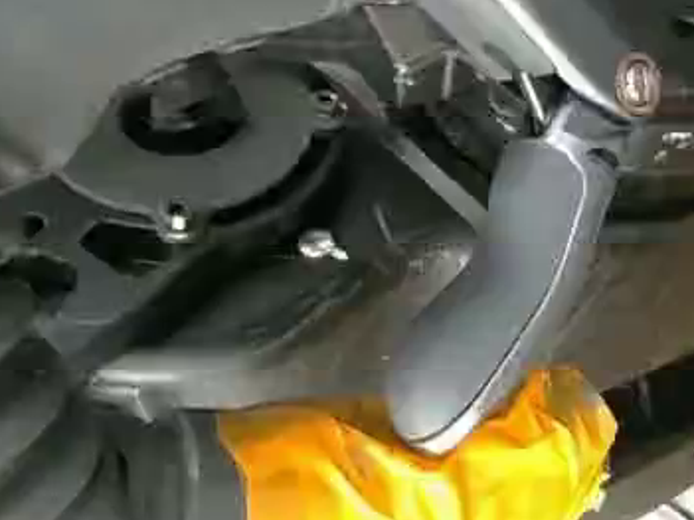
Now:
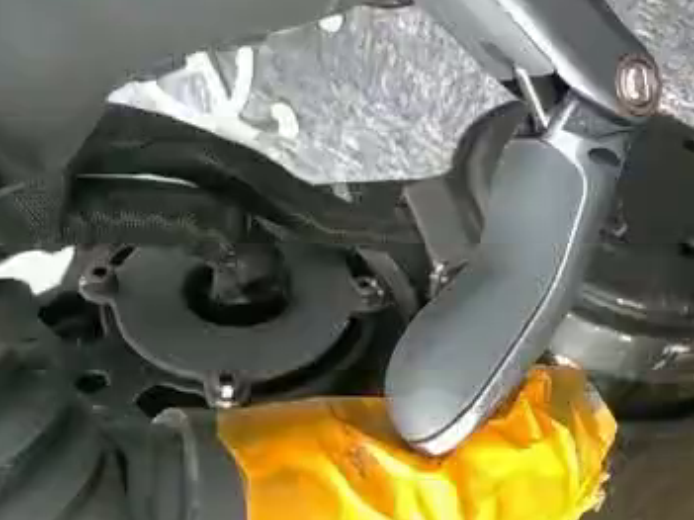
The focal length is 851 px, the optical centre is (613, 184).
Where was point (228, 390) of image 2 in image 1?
[179, 221]
